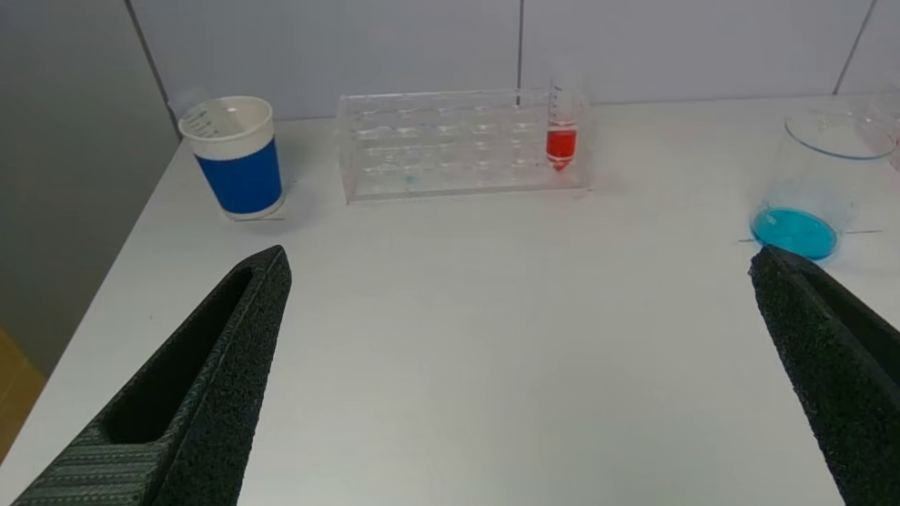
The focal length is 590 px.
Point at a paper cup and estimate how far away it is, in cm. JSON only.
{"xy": [233, 143], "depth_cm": 48.5}
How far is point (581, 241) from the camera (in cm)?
51.8
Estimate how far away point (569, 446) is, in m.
0.372
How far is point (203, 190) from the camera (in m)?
0.589
